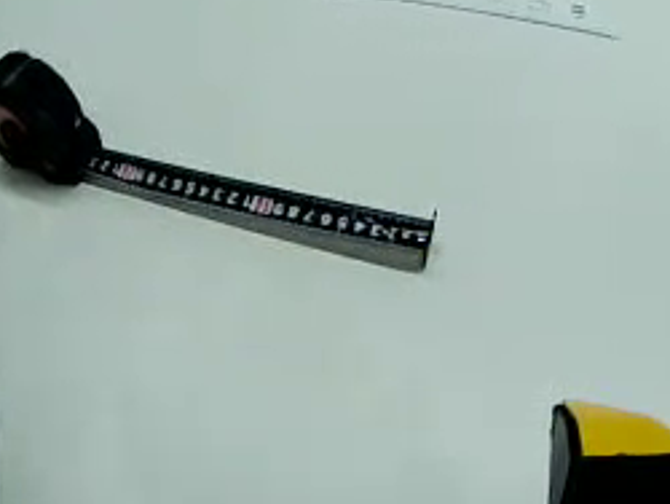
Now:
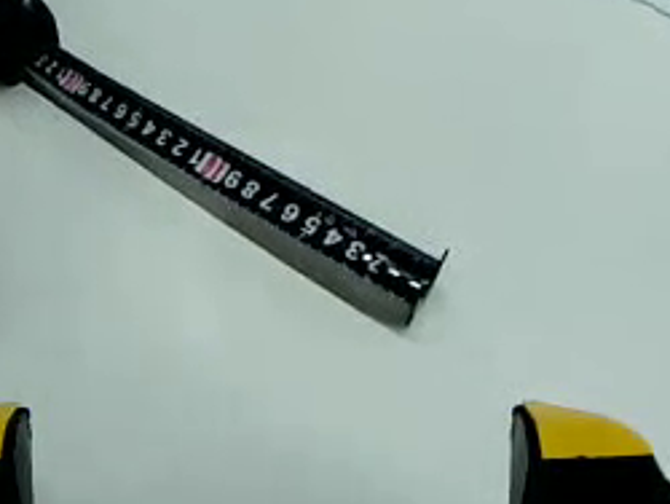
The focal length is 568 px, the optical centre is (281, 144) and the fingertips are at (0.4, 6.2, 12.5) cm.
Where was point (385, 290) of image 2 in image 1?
[406, 248]
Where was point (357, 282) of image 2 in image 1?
[384, 249]
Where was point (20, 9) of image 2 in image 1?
[73, 124]
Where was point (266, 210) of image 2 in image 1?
[309, 222]
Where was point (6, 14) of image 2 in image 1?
[67, 130]
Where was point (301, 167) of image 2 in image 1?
[322, 187]
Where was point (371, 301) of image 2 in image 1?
[395, 259]
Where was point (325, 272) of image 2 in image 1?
[359, 249]
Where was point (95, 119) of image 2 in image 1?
[156, 195]
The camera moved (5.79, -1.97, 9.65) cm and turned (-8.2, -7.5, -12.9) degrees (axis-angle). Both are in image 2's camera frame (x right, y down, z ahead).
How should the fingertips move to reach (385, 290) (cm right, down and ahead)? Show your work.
Match in image 1: (406, 248)
Lens distortion: small
Corrected for the turn = (406, 248) rotated by (8.2, 7.5, 12.9) degrees = (465, 202)
Parallax in y = 202 - 290 = -88 px
Pixels from centre = 202 - 144 = 58 px
Depth = (focal length × move down - pixels from centre × move ahead) / parallax = (568 × (-1.97) - 58 × 9.65) / (-88) = (-1118.96 - 559.7) / (-88) = -1678.66 / (-88) = 19.1 cm
Right of the camera ≈ 3.6 cm
Down from the camera ≈ 5.1 cm
From the fingertips = (right, down, depth) - fingertips = (3.6, 5.1, 19.1) - (0.4, 6.2, 12.5) = (3.2, -1.1, 6.6) cm
Would closing now pinch that exact spot? no
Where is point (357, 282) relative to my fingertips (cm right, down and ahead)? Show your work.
Match in image 1: (384, 249)
Lens distortion: small
Corrected for the turn = (384, 249) rotated by (8.2, 7.5, 12.9) degrees = (442, 198)
Parallax in x = 442 - 357 = 85 px
Pixels from centre = 442 - 281 = 161 px
Depth = (focal length × move right - pixels from centre × move ahead) / parallax = (568 × 5.79 - 161 × 9.65) / 85 = (3288.72 - 1553.65) / 85 = 1735.07 / 85 = 20.4 cm
Right of the camera = (x - centre x) × depth / focal length = (357 - 281) × 20.4 / 568 = 2.7 cm
Down from the camera = (y - centre y) × depth / focal length = (282 - 144) × 20.4 / 568 = 5.0 cm
From the fingertips = (right, down, depth) - fingertips = (2.7, 5.0, 20.4) - (0.4, 6.2, 12.5) = (2.3, -1.2, 7.9) cm
Would closing now pinch that exact spot? no
